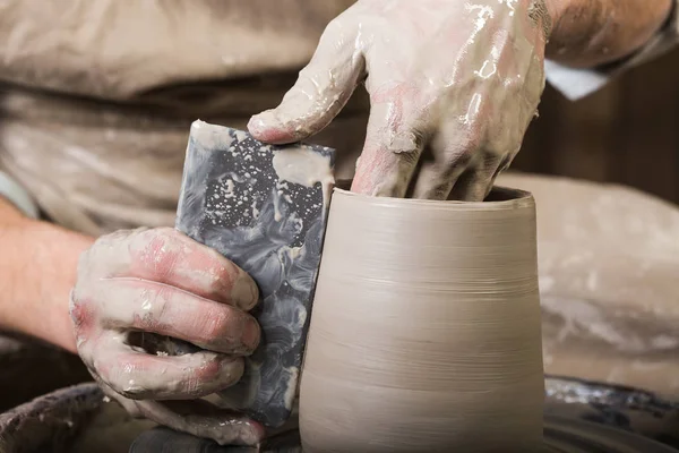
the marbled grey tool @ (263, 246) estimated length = 5 in.
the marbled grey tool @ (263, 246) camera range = 24 in.
